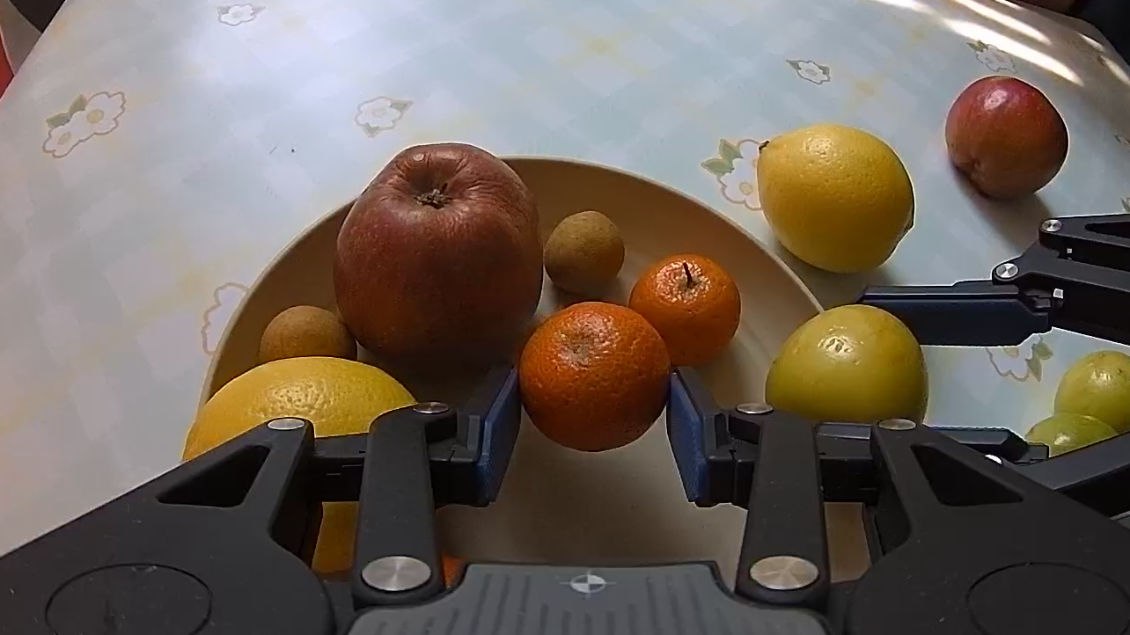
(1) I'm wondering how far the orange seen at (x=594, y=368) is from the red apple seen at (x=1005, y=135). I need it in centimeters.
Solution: 25.7
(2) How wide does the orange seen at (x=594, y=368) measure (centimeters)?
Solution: 3.4
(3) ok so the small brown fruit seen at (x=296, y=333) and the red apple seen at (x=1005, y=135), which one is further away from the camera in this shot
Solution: red apple
